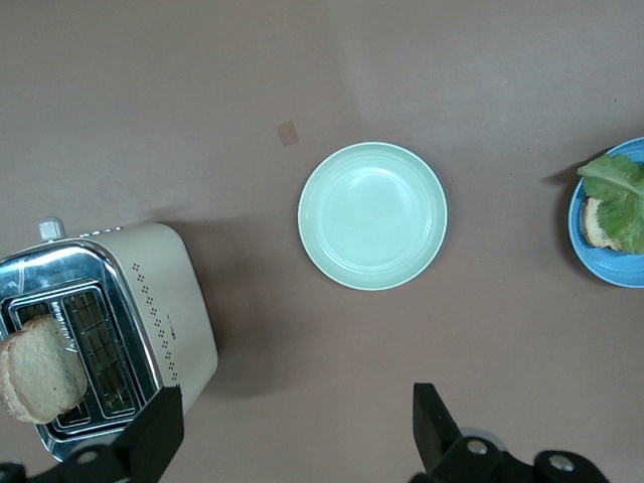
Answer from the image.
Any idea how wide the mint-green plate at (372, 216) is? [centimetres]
20.1 centimetres.
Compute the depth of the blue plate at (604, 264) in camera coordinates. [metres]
0.528 metres.
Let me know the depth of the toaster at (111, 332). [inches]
15.7 inches.
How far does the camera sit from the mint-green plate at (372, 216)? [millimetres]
538 millimetres.
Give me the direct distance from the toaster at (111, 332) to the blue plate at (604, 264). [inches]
24.4 inches.
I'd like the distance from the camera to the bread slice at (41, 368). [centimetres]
39.1 centimetres.
